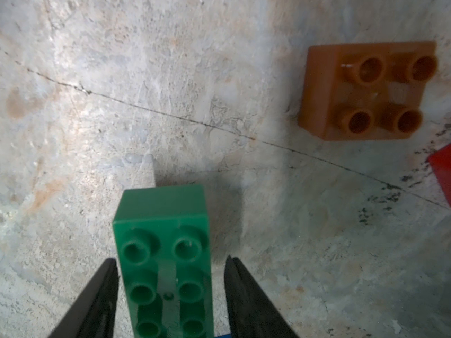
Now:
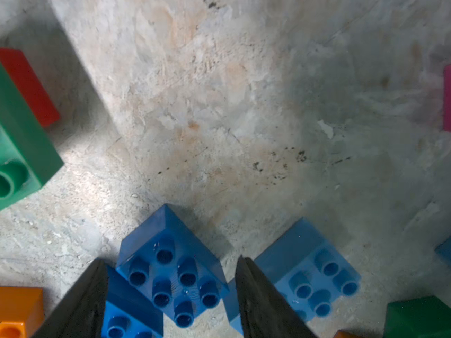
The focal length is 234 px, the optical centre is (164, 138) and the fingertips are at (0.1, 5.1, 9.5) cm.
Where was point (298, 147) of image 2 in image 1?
[368, 330]
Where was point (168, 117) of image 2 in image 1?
[284, 277]
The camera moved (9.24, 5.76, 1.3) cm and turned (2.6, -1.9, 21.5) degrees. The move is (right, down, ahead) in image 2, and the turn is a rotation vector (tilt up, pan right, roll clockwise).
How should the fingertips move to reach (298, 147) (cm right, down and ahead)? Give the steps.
Match in image 1: (368, 330)
Lens distortion: small
With the camera's turn undone = (368, 330) rotated by (-2.6, 1.9, -21.5) degrees = (452, 258)
Parallax in x = 452 - 298 = 154 px
Pixels from centre = 452 - 164 = 288 px
Depth = (focal length * move right - pixels from centre * move ahead) / parallax = (234 * 9.24 - 288 * 1.3) / 154 = (2162.16 - 374.4) / 154 = 1787.76 / 154 = 11.6 cm
Right of the camera = (x - centre x) * depth / focal length = (298 - 164) * 11.6 / 234 = 6.6 cm
Down from the camera = (y - centre y) * depth / focal length = (147 - 138) * 11.6 / 234 = 0.4 cm
Offset = (right, down, depth) - fingertips = (6.6, 0.4, 11.6) - (0.1, 5.1, 9.5) = (6.5, -4.7, 2.1) cm
Between the fingers? no
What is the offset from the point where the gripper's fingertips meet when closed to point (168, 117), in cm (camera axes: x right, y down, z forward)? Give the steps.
Match in image 1: (284, 277)
Lens distortion: small
With the camera's turn undone = (284, 277) rotated by (-2.6, 1.9, -21.5) degrees = (344, 236)
Parallax in x = 344 - 168 = 176 px
Pixels from centre = 344 - 164 = 180 px
Depth = (focal length * move right - pixels from centre * move ahead) / parallax = (234 * 9.24 - 180 * 1.3) / 176 = (2162.16 - 234) / 176 = 1928.16 / 176 = 11.0 cm
Right of the camera = (x - centre x) * depth / focal length = (168 - 164) * 11.0 / 234 = 0.2 cm
Down from the camera = (y - centre y) * depth / focal length = (117 - 138) * 11.0 / 234 = -1.0 cm
Offset = (right, down, depth) - fingertips = (0.2, -1.0, 11.0) - (0.1, 5.1, 9.5) = (0.1, -6.1, 1.5) cm
Between the fingers? no
